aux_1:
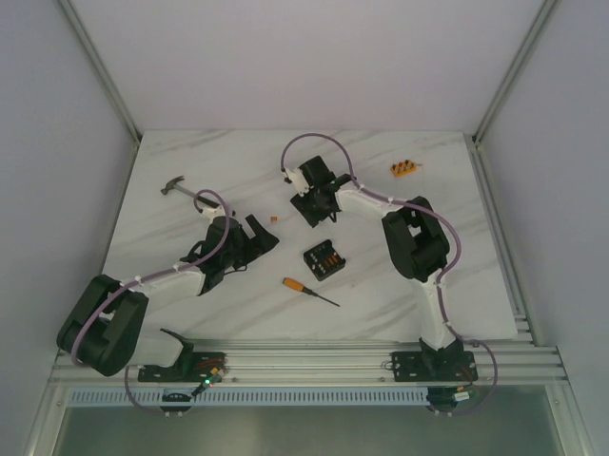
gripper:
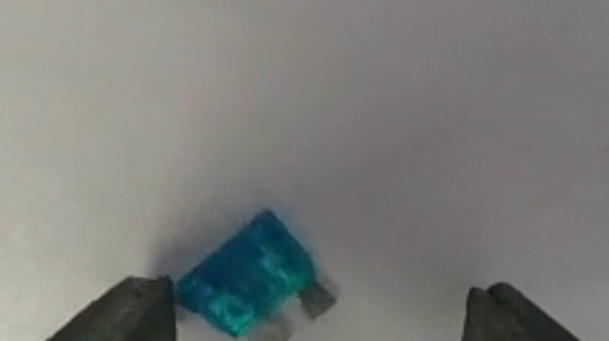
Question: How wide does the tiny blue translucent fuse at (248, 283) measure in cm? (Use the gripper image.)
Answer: 1.8 cm

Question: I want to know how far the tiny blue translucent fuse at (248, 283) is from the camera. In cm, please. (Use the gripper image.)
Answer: 15.0 cm

